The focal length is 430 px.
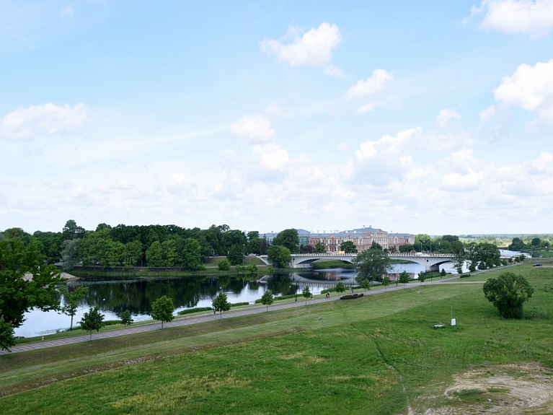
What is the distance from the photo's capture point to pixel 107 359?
32.3 meters

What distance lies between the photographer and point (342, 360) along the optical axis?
31.4 metres

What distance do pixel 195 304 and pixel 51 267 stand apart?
36712mm

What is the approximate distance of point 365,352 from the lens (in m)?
33.5

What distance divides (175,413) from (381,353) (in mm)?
17926

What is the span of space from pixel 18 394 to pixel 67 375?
148 inches

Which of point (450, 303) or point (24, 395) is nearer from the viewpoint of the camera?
point (24, 395)

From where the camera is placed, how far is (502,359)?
3184 cm

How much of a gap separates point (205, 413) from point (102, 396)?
6.69m

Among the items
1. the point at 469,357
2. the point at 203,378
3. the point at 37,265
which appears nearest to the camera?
the point at 203,378

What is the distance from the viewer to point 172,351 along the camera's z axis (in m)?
34.6

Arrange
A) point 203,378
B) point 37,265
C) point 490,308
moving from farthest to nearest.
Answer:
point 490,308, point 37,265, point 203,378

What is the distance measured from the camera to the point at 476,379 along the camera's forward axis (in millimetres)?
26969

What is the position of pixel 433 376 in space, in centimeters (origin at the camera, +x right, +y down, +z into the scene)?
(1030, 1107, 2792)

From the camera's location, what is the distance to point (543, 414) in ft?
69.5

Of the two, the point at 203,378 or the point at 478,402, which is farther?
the point at 203,378

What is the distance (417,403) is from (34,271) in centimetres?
3637

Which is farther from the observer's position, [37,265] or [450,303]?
[450,303]

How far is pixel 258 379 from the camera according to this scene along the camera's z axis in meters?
26.8

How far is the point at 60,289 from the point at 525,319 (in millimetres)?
62062

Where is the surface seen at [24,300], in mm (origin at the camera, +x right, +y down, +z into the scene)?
(-23344, 8620, 39456)

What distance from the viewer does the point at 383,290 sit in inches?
3026

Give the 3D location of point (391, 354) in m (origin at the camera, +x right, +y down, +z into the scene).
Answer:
(8.96, 11.43, 33.08)
